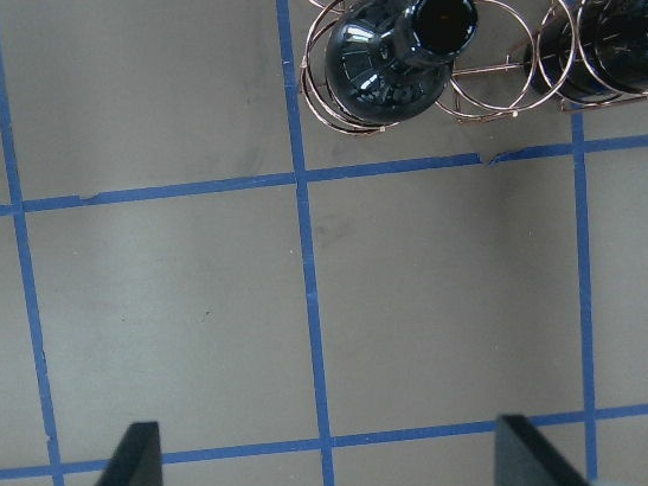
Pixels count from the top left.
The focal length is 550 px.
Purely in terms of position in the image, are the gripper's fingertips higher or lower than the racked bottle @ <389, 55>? Lower
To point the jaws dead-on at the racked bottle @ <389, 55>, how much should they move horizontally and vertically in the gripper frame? 4.0 centimetres right / 13.4 centimetres up
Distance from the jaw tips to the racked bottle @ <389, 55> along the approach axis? About 12.6 centimetres
